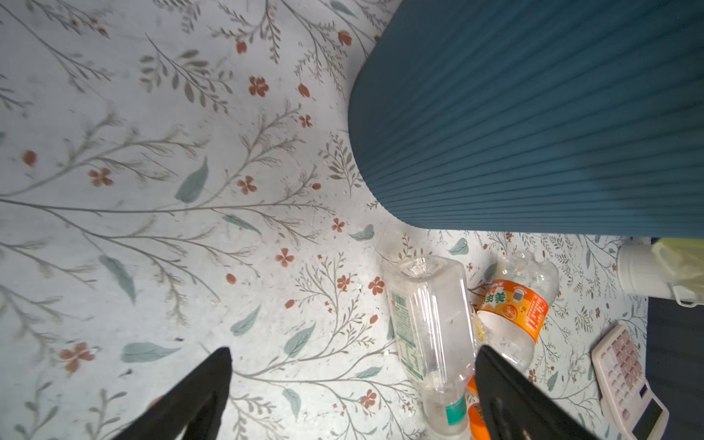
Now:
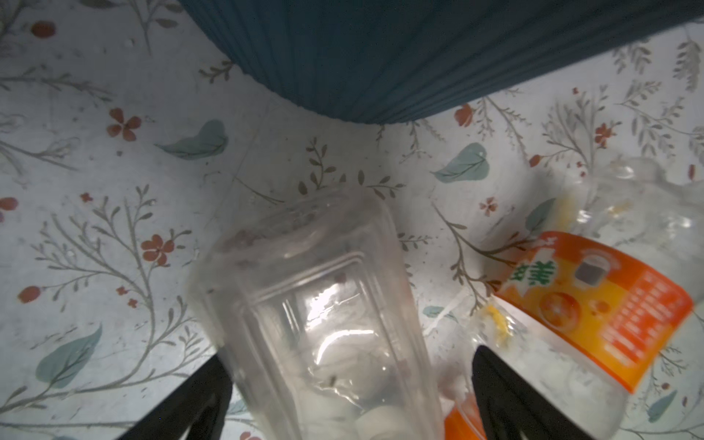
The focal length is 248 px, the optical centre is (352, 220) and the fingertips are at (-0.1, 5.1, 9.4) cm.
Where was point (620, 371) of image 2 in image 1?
[531, 333]
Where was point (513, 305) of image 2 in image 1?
[491, 312]
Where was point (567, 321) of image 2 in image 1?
[513, 315]
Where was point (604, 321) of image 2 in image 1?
[525, 314]
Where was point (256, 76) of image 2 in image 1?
[385, 207]
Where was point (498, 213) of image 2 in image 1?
[473, 270]
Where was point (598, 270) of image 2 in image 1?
[521, 295]
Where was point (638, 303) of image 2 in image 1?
[534, 306]
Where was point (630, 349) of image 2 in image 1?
[533, 324]
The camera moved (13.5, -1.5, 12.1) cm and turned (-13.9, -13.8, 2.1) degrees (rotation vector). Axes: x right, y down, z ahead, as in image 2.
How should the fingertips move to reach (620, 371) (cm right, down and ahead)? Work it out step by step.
In image 1: (531, 333)
Lens distortion: small, but non-square pixels can throw off triangulation
Depth ~ 9.3 cm
Right of the camera ~ 10.1 cm
Down from the camera ~ 5.4 cm
Offset = (right, down, depth) - fingertips = (10.1, 5.4, 9.3) - (-0.1, 5.1, 9.4) = (10.2, 0.3, -0.1) cm
Between the fingers? no
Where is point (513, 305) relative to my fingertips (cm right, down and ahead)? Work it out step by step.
In image 1: (491, 312)
Lens distortion: small
With the camera's turn undone = (491, 312) rotated by (13.9, 13.8, -2.1) degrees = (574, 252)
Disparity in x = 574 - 513 = 61 px
Pixels from centre = 574 - 352 = 222 px
Depth = (focal length * move right - pixels from centre * move ahead) / disparity = (248 * 13.5 - 222 * 12.1) / 61 = (3348 - 2686.2) / 61 = 661.8 / 61 = 10.8 cm
Right of the camera ~ 7.1 cm
Down from the camera ~ 3.5 cm
Offset = (right, down, depth) - fingertips = (7.1, 3.5, 10.8) - (-0.1, 5.1, 9.4) = (7.2, -1.6, 1.4) cm
Between the fingers? no
